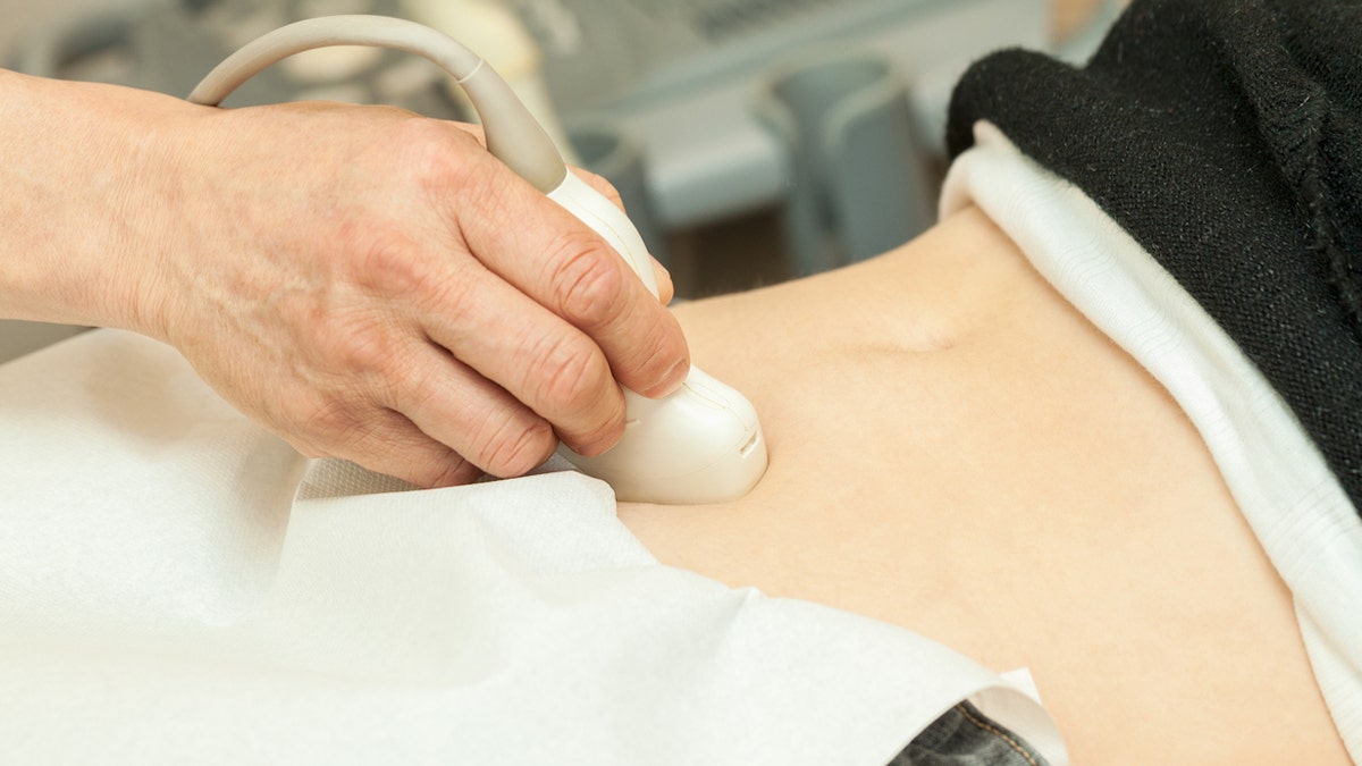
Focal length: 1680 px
<question>What's the depth to point (459,532)?
A: 41 centimetres B: 74 centimetres C: 23 centimetres</question>
<answer>A</answer>
<question>What's the depth of the curved white cable in this frame?
A: 22 centimetres B: 43 centimetres</question>
<answer>B</answer>
<question>How far is point (1051,516) to the curved white cable seen at (423,42)?
A: 113 centimetres B: 64 centimetres C: 37 centimetres D: 21 centimetres</question>
<answer>D</answer>
<question>Depth estimate for point (1051,516), please.
A: 82 centimetres B: 46 centimetres</question>
<answer>B</answer>
<question>Estimate the distance from the camera to point (1108,434).
A: 48 centimetres B: 72 centimetres C: 109 centimetres D: 32 centimetres</question>
<answer>A</answer>
<question>From point (1108,434), how far is point (952,574)?
A: 17 centimetres B: 11 centimetres C: 28 centimetres D: 7 centimetres</question>
<answer>D</answer>
<question>How far into the scene is point (952,574), counting from the camera?
A: 45 centimetres B: 29 centimetres C: 18 centimetres D: 70 centimetres</question>
<answer>A</answer>
